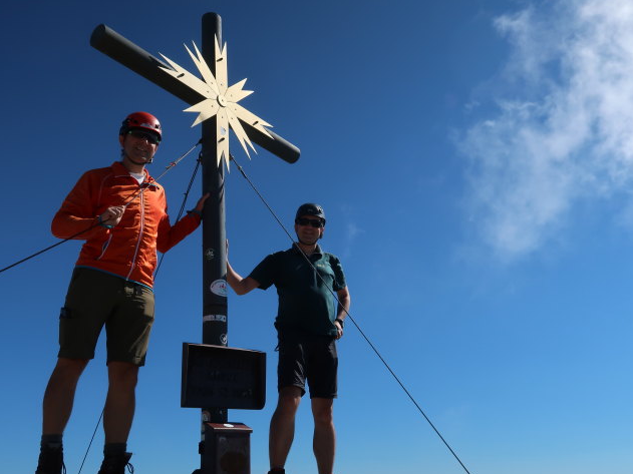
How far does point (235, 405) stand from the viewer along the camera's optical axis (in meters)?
4.03

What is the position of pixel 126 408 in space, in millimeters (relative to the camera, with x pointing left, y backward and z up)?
(1118, -3469, -1011)

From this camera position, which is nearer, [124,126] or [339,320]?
[124,126]

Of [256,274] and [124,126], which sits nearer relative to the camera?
[124,126]

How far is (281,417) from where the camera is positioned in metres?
4.22

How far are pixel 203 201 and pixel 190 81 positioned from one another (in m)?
0.96

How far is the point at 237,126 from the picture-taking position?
509 centimetres

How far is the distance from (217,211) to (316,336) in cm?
124

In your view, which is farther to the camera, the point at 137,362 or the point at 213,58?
the point at 213,58

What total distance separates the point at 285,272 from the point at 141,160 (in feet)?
4.76

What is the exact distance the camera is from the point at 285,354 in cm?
445

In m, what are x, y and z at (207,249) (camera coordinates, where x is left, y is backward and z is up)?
(0.83, -4.48, -0.09)

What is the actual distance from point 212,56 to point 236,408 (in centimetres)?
287

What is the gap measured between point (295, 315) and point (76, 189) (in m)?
1.84

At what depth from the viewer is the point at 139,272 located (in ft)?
12.2

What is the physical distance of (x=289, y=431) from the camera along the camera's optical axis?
4211mm

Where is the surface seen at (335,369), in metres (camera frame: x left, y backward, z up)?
(-0.15, -4.60, -1.03)

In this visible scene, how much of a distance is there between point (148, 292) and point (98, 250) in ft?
1.35

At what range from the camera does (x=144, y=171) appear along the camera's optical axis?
412 centimetres

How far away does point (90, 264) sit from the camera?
357 centimetres

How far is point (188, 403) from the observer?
3758 millimetres
